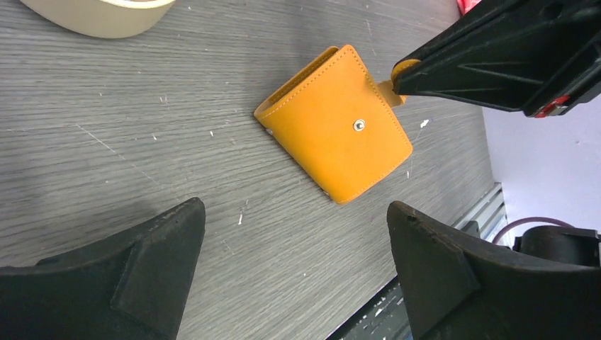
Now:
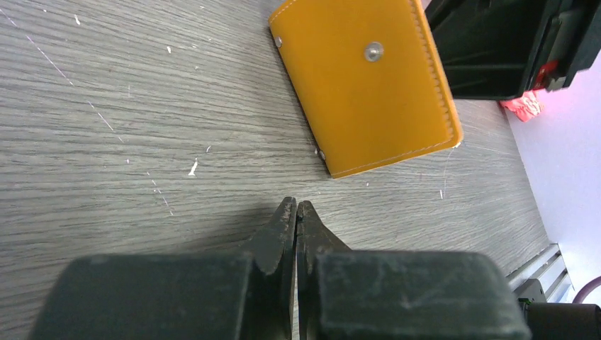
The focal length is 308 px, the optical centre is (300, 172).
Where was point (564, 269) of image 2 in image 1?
[502, 202]
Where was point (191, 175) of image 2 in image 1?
[240, 224]
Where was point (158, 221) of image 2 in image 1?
[226, 260]
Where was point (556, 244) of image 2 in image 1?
[499, 183]
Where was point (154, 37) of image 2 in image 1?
[200, 127]
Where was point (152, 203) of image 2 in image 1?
[221, 250]
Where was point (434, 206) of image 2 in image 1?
[401, 187]
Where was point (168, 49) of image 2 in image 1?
[211, 133]
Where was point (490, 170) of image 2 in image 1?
[451, 136]
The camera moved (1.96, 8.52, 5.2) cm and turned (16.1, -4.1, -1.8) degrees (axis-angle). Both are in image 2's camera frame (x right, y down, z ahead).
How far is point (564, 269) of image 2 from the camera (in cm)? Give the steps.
In image 1: (502, 202)
Lens distortion: small
Without the rotation = (502, 202) rotated by (-16.1, 4.1, 1.8) degrees = (550, 307)
Shift in y = 307 - 269 = 38 px
Pixels from centre = 307 - 172 = 135 px
Depth = (focal length * move down - pixels from centre * move ahead) / shift = (308 * 8.52 - 135 * 5.2) / 38 = (2624.16 - 702) / 38 = 1922.16 / 38 = 50.6 cm
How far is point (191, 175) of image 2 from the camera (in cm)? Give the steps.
In image 1: (240, 224)
Lens distortion: small
Without the rotation = (240, 224) rotated by (-16.1, 4.1, 1.8) degrees = (255, 317)
Shift in y = 317 - 175 = 142 px
Pixels from centre = 317 - 172 = 145 px
Depth = (focal length * move down - pixels from centre * move ahead) / shift = (308 * 8.52 - 145 * 5.2) / 142 = (2624.16 - 754) / 142 = 1870.16 / 142 = 13.2 cm
